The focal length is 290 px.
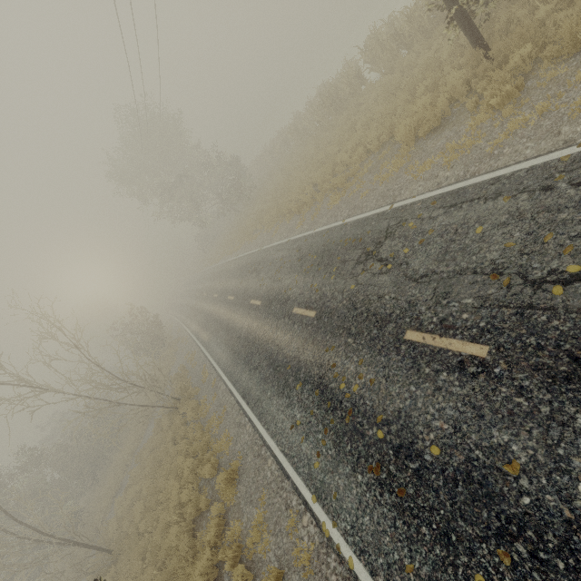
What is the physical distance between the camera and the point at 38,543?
12188mm

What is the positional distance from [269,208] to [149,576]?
729 inches

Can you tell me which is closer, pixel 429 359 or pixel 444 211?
pixel 429 359

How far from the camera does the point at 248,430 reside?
30.1 feet

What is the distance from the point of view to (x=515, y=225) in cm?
479

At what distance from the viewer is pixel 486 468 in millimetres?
3537

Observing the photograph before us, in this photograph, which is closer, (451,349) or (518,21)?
(451,349)

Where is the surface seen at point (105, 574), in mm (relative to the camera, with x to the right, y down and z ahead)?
(-8342, 12810, 13117)

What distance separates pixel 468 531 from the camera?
3414mm

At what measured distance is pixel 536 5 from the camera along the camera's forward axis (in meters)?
7.46

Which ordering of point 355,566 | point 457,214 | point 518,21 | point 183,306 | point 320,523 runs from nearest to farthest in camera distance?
point 355,566 → point 320,523 → point 457,214 → point 518,21 → point 183,306

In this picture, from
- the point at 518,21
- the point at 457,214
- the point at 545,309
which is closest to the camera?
the point at 545,309

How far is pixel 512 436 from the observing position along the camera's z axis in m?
3.47

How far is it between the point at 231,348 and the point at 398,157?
1035cm

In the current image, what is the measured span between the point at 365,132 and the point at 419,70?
9.53 ft

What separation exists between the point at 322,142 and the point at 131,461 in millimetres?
26061

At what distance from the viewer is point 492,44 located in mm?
8062

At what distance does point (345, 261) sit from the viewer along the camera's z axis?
8.76 metres

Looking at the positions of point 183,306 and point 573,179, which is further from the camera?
point 183,306

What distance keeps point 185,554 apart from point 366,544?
6899 mm

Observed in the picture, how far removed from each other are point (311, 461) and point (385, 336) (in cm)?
304

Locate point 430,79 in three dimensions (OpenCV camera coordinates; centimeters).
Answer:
(470, -707, 973)
